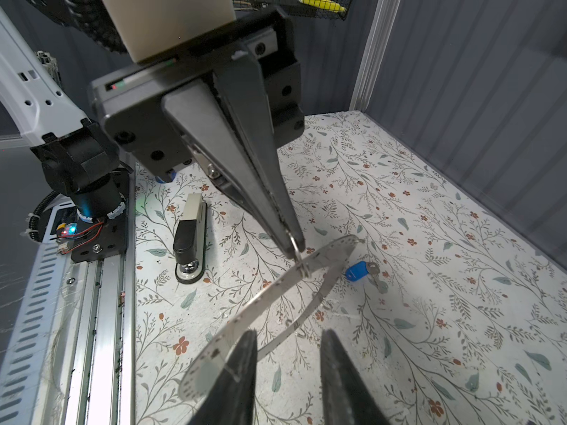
Best lateral move for the gripper to line up with the blue tag: right.
Toward the stapler seen at <190, 232>, the blue tag seen at <355, 272> needs a camera-frame move of 26 cm to the left, 7 cm up and 5 cm back.
